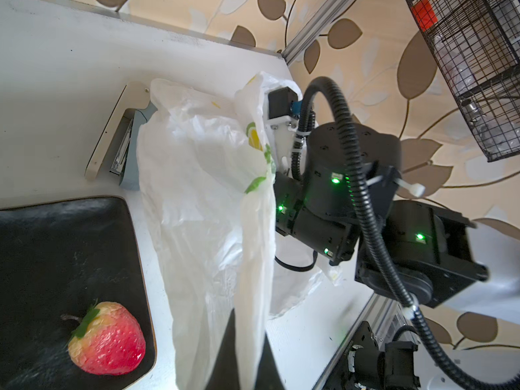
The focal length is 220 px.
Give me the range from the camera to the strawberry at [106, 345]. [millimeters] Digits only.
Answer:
212
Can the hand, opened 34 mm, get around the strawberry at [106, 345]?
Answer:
No.
